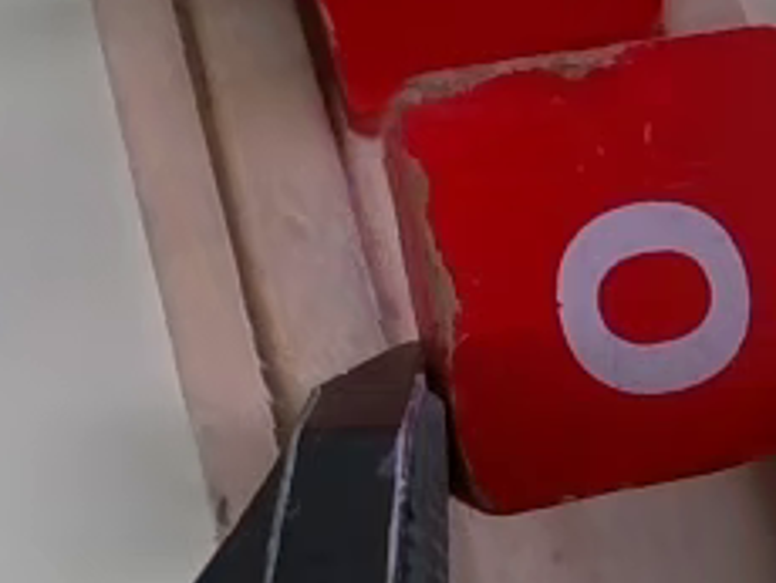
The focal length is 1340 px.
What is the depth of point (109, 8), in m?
0.127
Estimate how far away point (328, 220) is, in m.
0.124
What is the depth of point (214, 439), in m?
0.122
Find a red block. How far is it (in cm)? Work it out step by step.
Position in the image: (632, 301)
Edges: (584, 58), (667, 481)
Size in pixels = √((667 − 584)² + (481 − 58)²) = 431 px
Real size ≈ 3.0 cm
Depth = focal length × real size ÷ size in pixels = 1340 × 3.0 ÷ 431 = 9.3 cm
